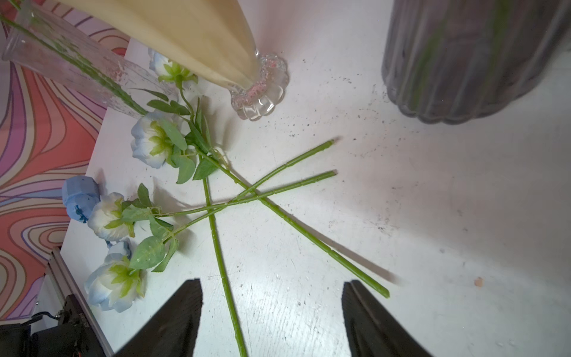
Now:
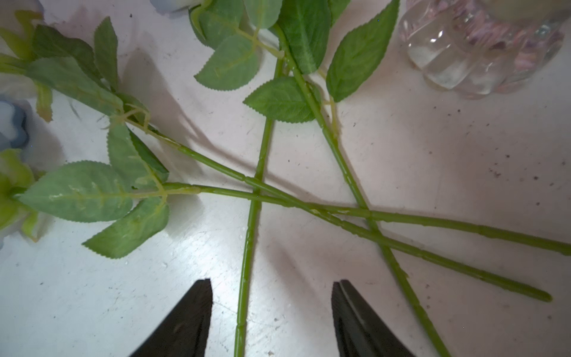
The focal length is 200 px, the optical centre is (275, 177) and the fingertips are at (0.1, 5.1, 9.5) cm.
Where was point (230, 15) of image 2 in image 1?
[177, 151]
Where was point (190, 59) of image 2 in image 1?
[173, 177]
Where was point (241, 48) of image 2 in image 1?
[185, 160]
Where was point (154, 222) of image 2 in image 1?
[175, 250]
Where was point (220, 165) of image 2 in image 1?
[193, 210]
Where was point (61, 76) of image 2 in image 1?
[130, 213]
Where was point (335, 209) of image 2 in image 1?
[237, 197]
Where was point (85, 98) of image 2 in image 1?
[140, 217]
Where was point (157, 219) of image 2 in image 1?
[174, 247]
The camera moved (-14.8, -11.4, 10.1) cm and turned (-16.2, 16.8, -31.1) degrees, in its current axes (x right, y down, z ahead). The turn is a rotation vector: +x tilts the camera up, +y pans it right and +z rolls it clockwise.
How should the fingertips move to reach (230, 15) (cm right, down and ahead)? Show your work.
In image 1: (177, 151)
Lens distortion: small
With the camera's turn undone = (177, 151) rotated by (16.2, -16.8, 31.1) degrees = (130, -8)
Disparity in x = 130 - 230 = -100 px
Pixels from centre = 130 - 275 = -145 px
Depth = (focal length * move right - pixels from centre * move ahead) / disparity = (200 * (-14.8) - (-145) * 10.1) / (-100) = (-2960 - (-1464.5)) / (-100) = -1495.5 / (-100) = 15.0 cm
Right of the camera ~ -3.4 cm
Down from the camera ~ -11.4 cm
Offset = (right, down, depth) - fingertips = (-3.4, -11.4, 15.0) - (0.1, 5.1, 9.5) = (-3.5, -16.5, 5.5) cm
Between the fingers? no
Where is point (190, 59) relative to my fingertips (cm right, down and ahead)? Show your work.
In image 1: (173, 177)
Lens distortion: small
With the camera's turn undone = (173, 177) rotated by (16.2, -16.8, 31.1) degrees = (110, 23)
Disparity in x = 110 - 190 = -80 px
Pixels from centre = 110 - 275 = -165 px
Depth = (focal length * move right - pixels from centre * move ahead) / disparity = (200 * (-14.8) - (-165) * 10.1) / (-80) = (-2960 - (-1666.5)) / (-80) = -1293.5 / (-80) = 16.2 cm
Right of the camera ~ -6.9 cm
Down from the camera ~ -9.0 cm
Offset = (right, down, depth) - fingertips = (-6.9, -9.0, 16.2) - (0.1, 5.1, 9.5) = (-7.0, -14.1, 6.7) cm
Between the fingers? no
